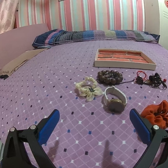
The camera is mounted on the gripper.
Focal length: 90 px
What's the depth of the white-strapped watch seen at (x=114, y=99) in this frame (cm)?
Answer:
18.6 centimeters
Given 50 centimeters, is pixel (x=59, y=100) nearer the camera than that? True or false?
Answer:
true
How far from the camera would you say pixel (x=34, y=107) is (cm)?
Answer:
24.2 centimeters
